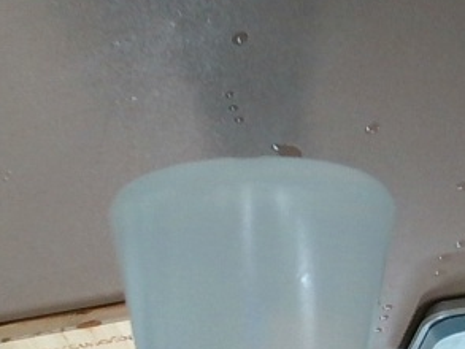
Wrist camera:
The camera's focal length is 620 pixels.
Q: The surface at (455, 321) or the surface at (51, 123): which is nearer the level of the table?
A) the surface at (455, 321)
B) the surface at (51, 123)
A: B
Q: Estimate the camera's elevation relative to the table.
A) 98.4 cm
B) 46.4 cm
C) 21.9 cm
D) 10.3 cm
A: C
